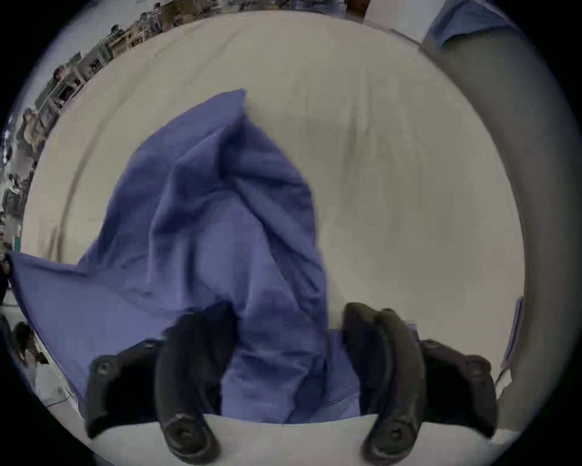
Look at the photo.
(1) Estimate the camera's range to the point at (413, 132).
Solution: About 153 mm.
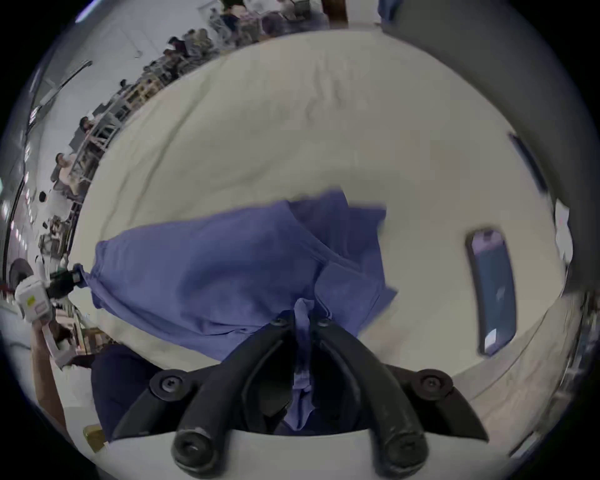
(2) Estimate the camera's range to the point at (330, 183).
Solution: About 198 mm.
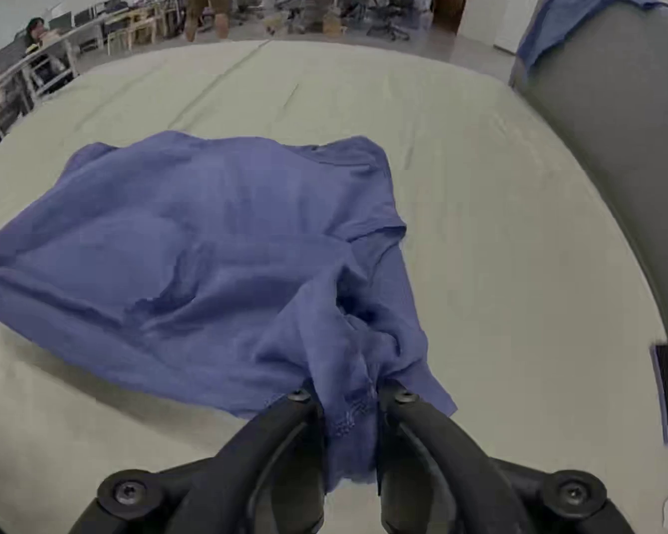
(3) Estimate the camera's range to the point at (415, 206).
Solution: About 345 mm.
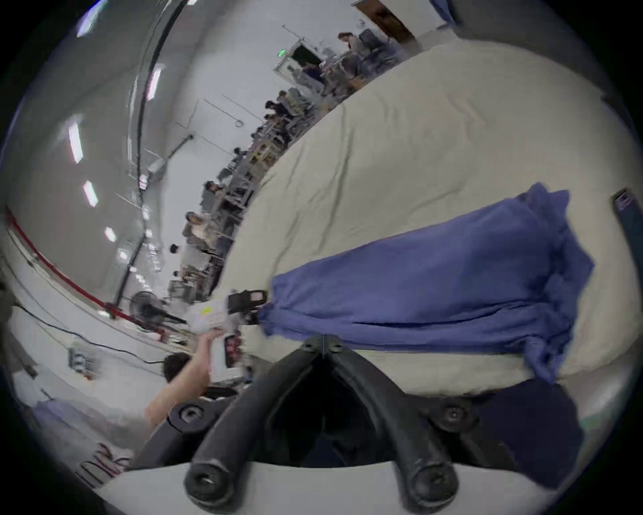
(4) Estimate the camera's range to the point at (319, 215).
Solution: About 501 mm.
